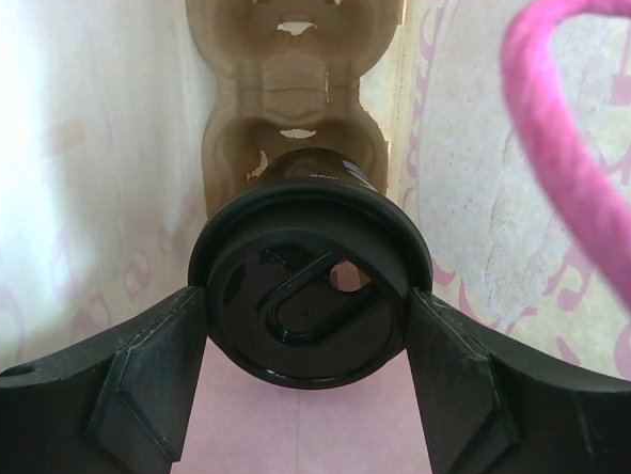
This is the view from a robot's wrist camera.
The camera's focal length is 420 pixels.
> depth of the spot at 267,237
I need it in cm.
13.0cm
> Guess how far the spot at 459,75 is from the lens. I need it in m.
0.178m
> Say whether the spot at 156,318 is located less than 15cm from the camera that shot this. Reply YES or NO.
YES
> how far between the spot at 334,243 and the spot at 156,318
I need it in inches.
2.1in
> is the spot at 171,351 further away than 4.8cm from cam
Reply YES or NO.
YES
